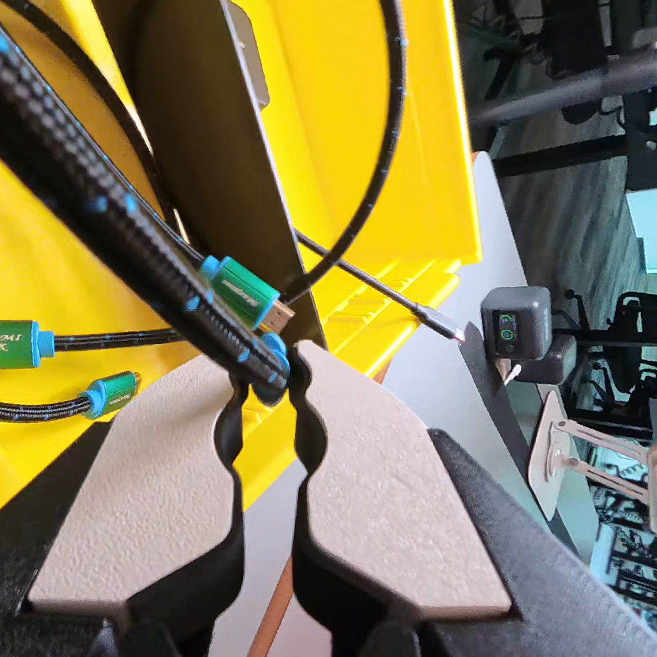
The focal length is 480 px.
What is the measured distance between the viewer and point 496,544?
73 millimetres

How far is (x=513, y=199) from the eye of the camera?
9.029 ft

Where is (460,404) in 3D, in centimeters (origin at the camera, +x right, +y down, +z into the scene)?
(14.2, 9.0, 54.4)

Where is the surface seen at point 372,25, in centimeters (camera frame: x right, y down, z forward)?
(2.1, -16.5, 28.9)

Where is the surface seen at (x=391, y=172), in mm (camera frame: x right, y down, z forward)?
(37, -95, 320)

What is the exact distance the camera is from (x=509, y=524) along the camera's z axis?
0.251ft

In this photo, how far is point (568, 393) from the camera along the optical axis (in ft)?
12.965

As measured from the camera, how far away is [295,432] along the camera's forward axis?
0.632 ft

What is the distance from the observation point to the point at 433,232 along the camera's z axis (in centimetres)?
32.4

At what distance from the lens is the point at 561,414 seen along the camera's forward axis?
88.5 centimetres

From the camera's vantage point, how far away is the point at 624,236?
5192 mm

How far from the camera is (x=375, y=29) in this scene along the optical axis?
0.948ft
